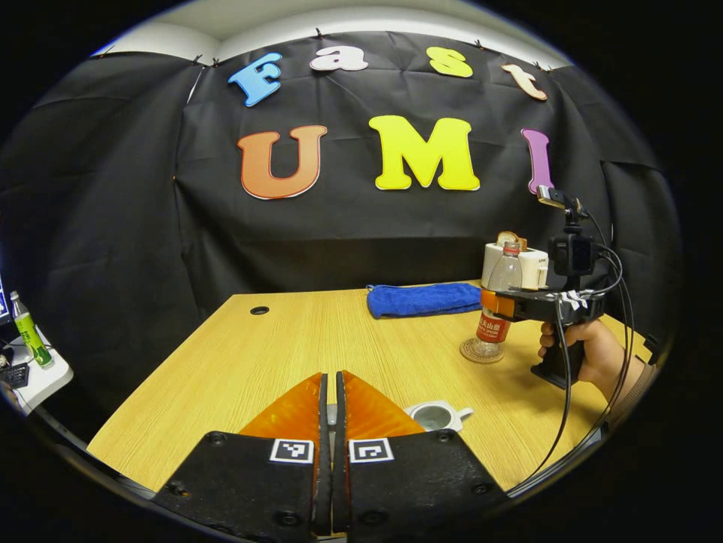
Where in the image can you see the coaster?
(483,353)

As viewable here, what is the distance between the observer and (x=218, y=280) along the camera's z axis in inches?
28.62

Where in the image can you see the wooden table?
[276, 354]

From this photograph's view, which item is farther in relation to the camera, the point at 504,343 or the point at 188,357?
the point at 504,343

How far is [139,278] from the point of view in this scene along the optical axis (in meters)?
0.505

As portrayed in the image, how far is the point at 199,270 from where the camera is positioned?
705 mm

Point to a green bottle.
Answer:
(31, 339)

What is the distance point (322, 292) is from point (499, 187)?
2.313ft

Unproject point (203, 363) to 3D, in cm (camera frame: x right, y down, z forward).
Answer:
(-27.3, 18.7, 32.9)

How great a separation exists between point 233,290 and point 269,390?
22.00 inches

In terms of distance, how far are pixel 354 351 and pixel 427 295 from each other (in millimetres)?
281

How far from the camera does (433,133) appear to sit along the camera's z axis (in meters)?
0.632

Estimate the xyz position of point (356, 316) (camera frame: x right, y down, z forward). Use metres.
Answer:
(-0.010, 0.119, 0.555)

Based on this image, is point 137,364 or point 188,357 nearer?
point 188,357

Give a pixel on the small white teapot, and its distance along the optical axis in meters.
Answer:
(437, 415), 0.191 meters

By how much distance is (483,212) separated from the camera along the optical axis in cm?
68.6

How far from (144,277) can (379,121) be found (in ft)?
3.069

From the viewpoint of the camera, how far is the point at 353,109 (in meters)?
0.624

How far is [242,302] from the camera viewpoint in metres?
0.635

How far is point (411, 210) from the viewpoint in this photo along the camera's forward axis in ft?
2.254

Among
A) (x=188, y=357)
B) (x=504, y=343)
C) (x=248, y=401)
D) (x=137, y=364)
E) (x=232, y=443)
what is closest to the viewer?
(x=232, y=443)
